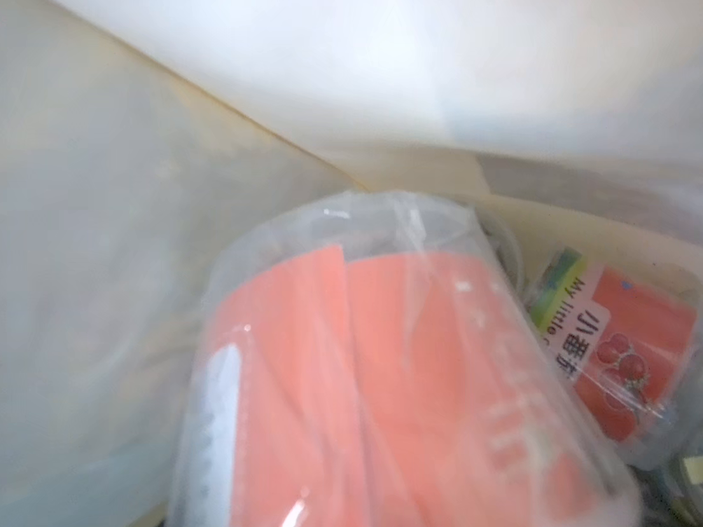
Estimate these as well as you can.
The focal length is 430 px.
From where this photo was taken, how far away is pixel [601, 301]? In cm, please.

around 14.6 centimeters

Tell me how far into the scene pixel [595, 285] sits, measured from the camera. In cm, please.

around 14.9 centimeters

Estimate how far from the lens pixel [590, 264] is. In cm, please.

around 15.3 centimeters

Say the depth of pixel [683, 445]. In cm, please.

around 13.3 centimeters

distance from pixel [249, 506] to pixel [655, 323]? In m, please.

around 0.137 meters

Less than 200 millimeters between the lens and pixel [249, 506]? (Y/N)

Y

